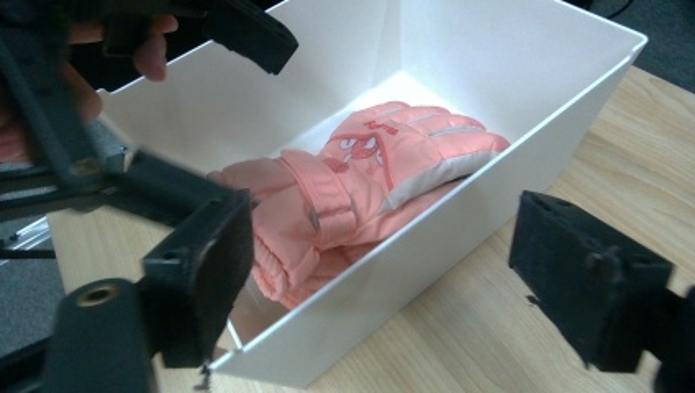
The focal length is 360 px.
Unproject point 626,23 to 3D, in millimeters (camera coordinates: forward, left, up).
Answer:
(1276, -1010, 622)

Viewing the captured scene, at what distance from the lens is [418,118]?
257mm

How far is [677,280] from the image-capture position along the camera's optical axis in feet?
0.878

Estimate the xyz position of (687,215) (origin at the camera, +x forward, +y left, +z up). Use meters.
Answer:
(0.292, -0.281, -0.016)

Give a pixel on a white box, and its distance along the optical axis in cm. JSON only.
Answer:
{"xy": [523, 49], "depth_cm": 26.5}

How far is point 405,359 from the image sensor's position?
0.265 metres

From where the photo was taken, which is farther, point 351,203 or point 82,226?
point 82,226

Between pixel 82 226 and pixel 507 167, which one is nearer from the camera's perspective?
pixel 507 167

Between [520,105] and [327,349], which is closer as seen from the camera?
[327,349]

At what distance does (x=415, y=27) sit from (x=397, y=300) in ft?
0.858

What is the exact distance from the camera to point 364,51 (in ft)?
1.196

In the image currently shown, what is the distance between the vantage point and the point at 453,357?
261 millimetres

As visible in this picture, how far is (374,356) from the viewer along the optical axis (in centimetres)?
26.9

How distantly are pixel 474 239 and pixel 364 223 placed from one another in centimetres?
11.4

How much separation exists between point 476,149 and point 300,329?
15.1 centimetres

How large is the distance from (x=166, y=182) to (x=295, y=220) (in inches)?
3.60

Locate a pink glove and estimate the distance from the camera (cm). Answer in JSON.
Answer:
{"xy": [369, 179], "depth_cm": 21.7}

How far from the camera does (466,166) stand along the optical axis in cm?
22.4

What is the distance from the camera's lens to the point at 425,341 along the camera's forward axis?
26.9 cm
